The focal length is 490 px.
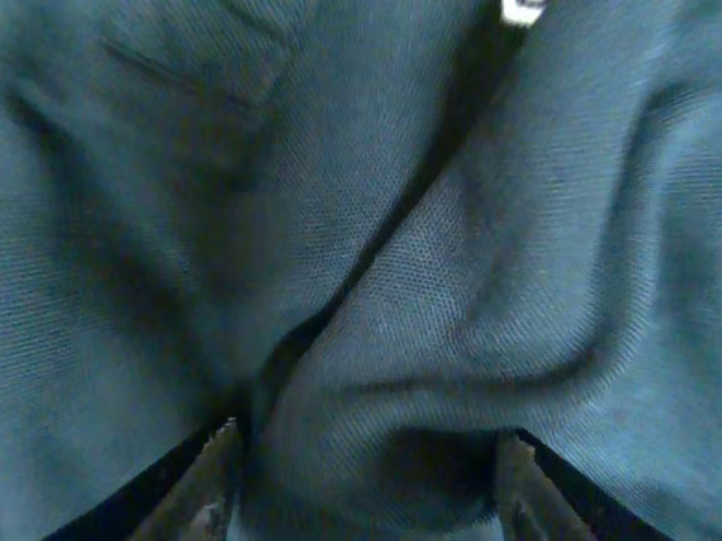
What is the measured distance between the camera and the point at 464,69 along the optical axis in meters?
0.095

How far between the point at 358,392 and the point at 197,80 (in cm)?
6.8

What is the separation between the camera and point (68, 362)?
0.098 meters

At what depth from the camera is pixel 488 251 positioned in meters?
0.092

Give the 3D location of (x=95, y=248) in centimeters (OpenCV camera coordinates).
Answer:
(-5.3, -0.4, 9.9)

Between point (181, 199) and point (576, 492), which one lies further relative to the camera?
point (181, 199)

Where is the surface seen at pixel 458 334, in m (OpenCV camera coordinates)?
(0.019, 0.012, 0.093)

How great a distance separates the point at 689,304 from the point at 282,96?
0.092 meters

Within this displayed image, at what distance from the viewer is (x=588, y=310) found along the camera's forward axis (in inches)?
3.72

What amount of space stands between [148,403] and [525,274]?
0.260 feet

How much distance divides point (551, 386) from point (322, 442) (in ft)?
0.151

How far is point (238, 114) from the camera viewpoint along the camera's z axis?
96 mm

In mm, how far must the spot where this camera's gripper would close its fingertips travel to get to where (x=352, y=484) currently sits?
9

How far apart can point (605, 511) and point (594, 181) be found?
5.5 centimetres

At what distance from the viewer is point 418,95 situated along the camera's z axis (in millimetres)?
94

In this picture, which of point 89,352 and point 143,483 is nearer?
point 143,483

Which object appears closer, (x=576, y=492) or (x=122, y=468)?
(x=576, y=492)

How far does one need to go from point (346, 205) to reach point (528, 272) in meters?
0.036

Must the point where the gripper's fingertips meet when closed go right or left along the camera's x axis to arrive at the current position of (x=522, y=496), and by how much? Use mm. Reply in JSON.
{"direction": "right", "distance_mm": 25}

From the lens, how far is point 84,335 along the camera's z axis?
9.9 centimetres

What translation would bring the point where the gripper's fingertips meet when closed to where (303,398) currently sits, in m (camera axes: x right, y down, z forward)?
(-0.012, -0.009, 0.001)

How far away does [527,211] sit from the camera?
0.288ft

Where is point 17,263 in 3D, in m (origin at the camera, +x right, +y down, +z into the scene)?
(-0.067, -0.001, 0.096)

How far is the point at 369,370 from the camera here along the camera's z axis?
9.4 centimetres
